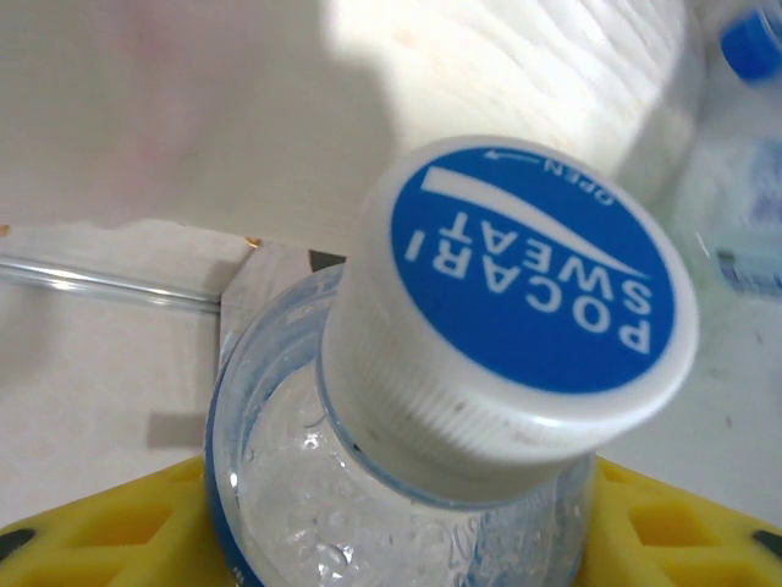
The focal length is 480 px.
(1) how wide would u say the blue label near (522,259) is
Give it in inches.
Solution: 1.4 in
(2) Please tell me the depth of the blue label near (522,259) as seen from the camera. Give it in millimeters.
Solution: 57 mm
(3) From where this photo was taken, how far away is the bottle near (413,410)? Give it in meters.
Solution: 0.055 m
